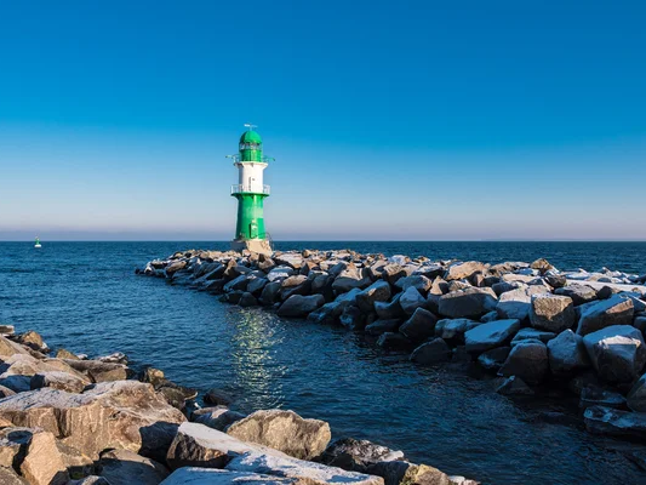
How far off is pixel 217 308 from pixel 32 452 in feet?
55.8

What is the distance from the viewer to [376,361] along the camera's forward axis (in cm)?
1232

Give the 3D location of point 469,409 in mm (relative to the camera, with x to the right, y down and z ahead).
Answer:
(2711, 3083, 8975)

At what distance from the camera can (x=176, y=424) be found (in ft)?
20.5

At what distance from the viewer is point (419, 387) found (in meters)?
10.2

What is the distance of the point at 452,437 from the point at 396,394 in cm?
213

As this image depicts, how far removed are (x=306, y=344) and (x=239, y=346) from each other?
1944mm

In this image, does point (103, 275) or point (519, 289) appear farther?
point (103, 275)

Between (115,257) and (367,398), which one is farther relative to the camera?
(115,257)

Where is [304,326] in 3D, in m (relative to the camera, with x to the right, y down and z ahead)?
(-0.64, 2.97, 17.14)

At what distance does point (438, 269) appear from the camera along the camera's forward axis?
17412 millimetres

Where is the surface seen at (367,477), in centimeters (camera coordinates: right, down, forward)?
(40, 211, 438)

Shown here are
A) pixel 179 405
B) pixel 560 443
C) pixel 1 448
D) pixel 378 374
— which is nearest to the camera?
pixel 1 448

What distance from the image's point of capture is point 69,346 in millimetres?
14508

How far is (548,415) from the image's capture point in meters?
8.54

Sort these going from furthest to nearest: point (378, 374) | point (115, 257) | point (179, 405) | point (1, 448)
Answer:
1. point (115, 257)
2. point (378, 374)
3. point (179, 405)
4. point (1, 448)

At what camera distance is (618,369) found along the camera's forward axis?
907cm

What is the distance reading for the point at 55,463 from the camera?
4578mm

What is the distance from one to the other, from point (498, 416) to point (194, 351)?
8483 millimetres

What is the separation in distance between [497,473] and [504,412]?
2.33 meters

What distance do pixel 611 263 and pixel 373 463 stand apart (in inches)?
2085

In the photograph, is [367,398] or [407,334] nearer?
[367,398]

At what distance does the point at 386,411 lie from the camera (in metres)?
8.92
